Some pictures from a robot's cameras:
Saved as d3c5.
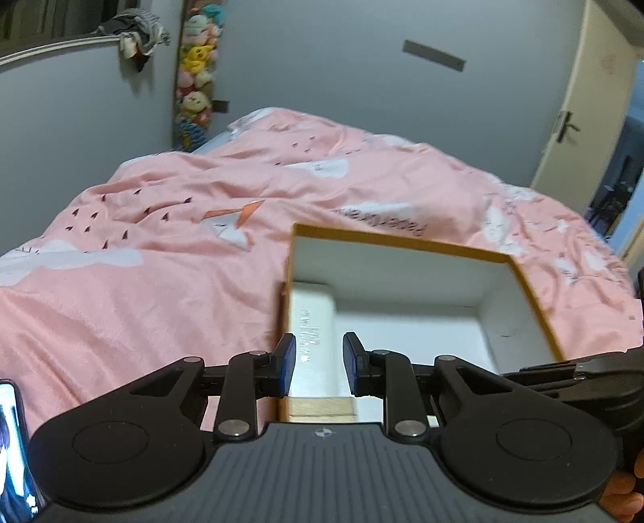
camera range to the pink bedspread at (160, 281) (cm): 27
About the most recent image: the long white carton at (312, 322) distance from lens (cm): 33
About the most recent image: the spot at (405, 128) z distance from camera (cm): 180
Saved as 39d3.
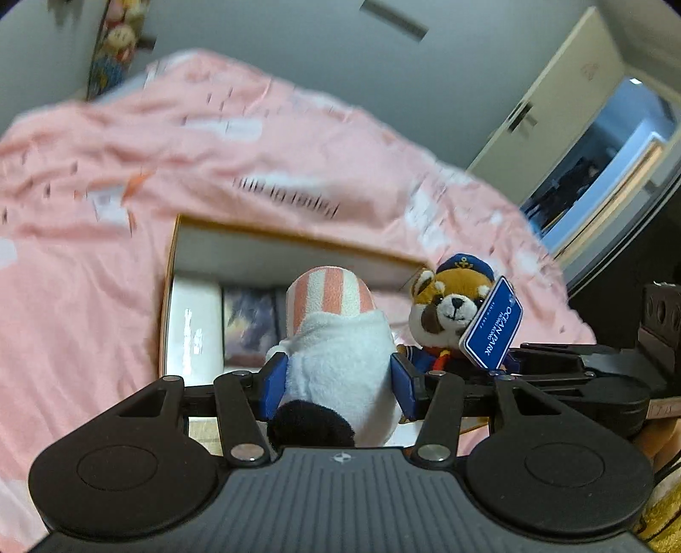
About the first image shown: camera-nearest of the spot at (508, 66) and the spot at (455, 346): spot at (455, 346)
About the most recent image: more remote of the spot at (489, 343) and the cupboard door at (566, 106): cupboard door at (566, 106)
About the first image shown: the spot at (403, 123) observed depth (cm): 179
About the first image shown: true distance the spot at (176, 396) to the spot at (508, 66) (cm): 233
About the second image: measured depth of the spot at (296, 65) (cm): 153
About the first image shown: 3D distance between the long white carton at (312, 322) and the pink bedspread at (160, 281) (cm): 17
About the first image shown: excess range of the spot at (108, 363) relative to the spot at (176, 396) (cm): 10
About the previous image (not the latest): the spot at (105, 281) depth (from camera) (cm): 21
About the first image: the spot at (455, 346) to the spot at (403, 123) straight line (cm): 181
